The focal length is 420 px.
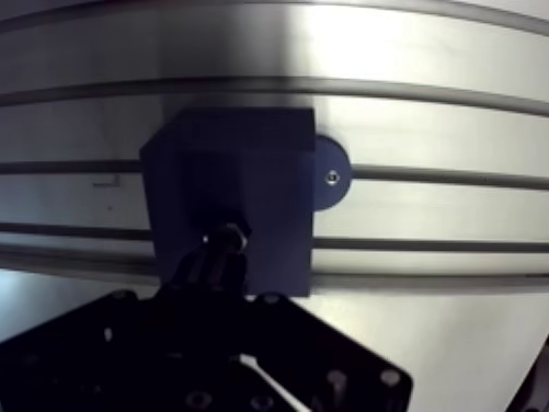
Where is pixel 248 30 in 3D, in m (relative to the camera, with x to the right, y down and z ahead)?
(-0.014, -0.093, 0.209)

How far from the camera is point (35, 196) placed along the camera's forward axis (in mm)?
267

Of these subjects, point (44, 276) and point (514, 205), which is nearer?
point (514, 205)

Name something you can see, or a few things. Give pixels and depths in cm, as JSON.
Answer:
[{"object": "screw", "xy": [331, 176], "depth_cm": 23.5}]

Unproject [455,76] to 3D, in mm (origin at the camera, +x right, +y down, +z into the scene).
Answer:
(99, -73, 210)

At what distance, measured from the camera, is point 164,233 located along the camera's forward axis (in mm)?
186

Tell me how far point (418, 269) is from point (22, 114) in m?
0.29

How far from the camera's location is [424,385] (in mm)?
315

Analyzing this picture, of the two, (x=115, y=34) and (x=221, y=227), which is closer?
(x=221, y=227)

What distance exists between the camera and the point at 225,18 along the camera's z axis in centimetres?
20.6

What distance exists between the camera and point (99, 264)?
0.946 feet

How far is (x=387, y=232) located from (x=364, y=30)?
125mm

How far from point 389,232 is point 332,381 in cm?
17.6

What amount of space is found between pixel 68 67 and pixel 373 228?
0.702 feet

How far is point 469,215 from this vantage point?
249 millimetres

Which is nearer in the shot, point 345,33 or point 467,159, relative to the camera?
point 345,33

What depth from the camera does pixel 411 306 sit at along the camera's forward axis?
27.3cm

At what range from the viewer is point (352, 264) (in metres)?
0.27
